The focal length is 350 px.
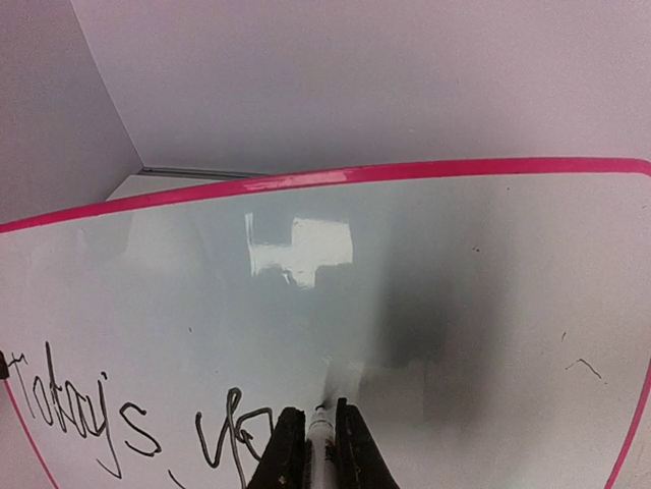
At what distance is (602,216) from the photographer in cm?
10.3

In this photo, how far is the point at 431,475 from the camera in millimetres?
132

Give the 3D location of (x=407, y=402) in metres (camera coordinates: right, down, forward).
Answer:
(0.035, 0.063, 0.128)

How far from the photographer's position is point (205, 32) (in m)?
0.447

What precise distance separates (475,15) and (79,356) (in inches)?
18.57

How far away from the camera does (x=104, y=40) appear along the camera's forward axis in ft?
1.675

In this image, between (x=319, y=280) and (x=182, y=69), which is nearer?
(x=319, y=280)

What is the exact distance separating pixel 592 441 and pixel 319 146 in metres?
0.514

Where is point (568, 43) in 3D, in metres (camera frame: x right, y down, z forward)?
(0.283, -0.230, 0.282)

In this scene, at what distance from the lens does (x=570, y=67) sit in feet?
0.987

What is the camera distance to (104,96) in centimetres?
61.2

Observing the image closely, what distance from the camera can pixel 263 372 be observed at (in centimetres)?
13.6

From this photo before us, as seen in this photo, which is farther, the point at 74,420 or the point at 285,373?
the point at 74,420

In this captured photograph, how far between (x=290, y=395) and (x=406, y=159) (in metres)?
0.433

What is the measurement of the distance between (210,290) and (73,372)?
117mm

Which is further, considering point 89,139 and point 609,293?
point 89,139

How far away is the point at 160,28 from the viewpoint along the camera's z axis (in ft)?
1.516
